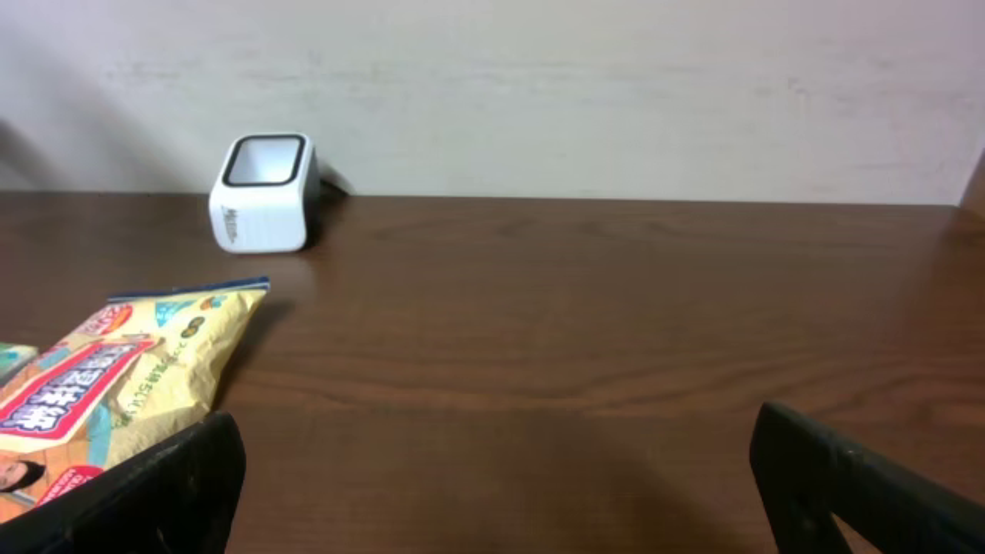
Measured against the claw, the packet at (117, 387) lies left.
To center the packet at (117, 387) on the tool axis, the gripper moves 22 cm to the left and 11 cm down.
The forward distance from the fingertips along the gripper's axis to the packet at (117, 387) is 17 cm.
